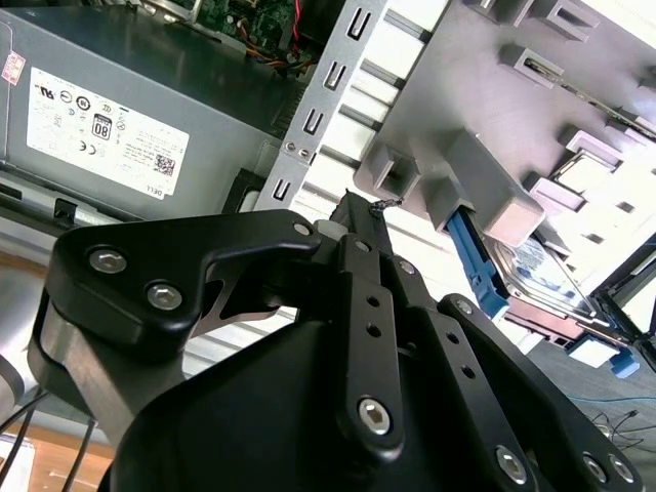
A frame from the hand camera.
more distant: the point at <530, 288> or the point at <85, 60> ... the point at <530, 288>
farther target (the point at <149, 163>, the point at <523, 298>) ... the point at <523, 298>
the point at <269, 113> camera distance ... 22.9 centimeters
